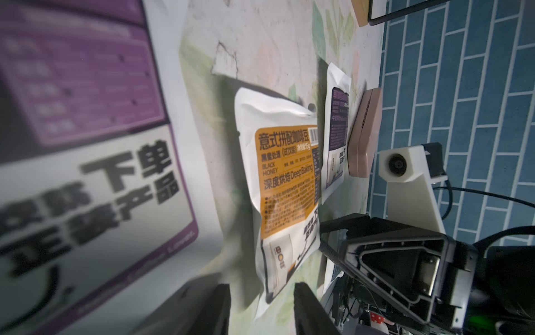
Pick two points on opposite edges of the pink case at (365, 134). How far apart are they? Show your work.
Actual size ≈ 15.8 cm
Opposite edges: (354, 176), (378, 88)
Apparent size = √((378 − 354)² + (176 − 88)²) = 91 px
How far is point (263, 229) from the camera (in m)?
0.10
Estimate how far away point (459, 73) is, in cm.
46.6
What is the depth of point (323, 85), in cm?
18.1
